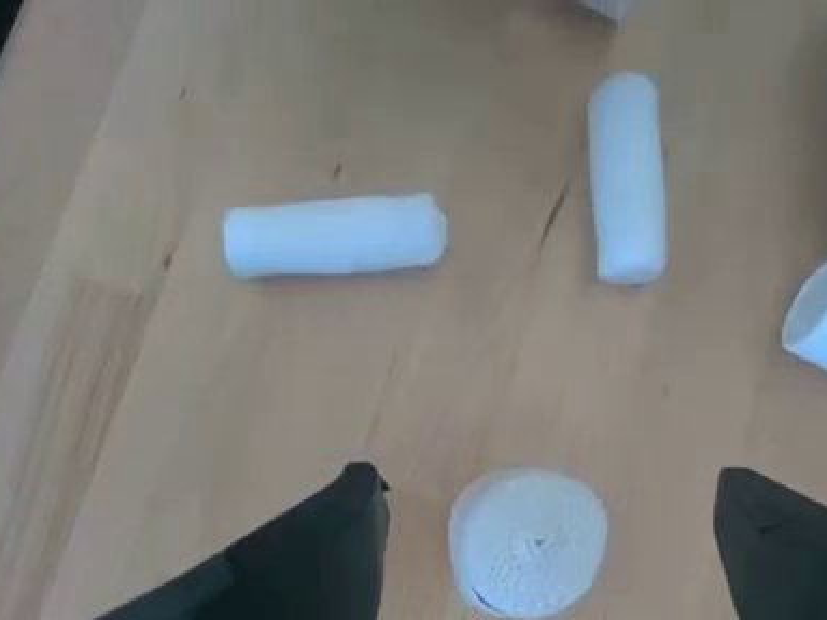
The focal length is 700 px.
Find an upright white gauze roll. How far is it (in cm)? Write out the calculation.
Position in the image: (528, 545)
Edges: (449, 544), (606, 544)
Apparent size = 606 - 449 = 157 px
Real size ~ 4.9 cm
Distance from the camera = focal length * real size / apparent size = 700 * 4.9 / 157 = 21.8 cm
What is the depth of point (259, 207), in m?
0.256
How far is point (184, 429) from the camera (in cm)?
26.3
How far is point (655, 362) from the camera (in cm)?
27.5
